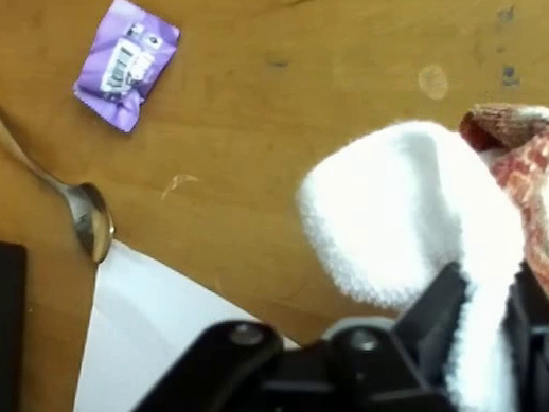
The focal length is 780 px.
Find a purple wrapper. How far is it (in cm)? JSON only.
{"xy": [127, 65], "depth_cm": 44.9}
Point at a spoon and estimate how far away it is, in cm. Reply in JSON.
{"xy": [85, 216], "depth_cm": 48.9}
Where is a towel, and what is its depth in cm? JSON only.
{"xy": [388, 211], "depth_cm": 16.8}
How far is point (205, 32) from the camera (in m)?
0.438
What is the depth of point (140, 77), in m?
0.451
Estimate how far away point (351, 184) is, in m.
0.172
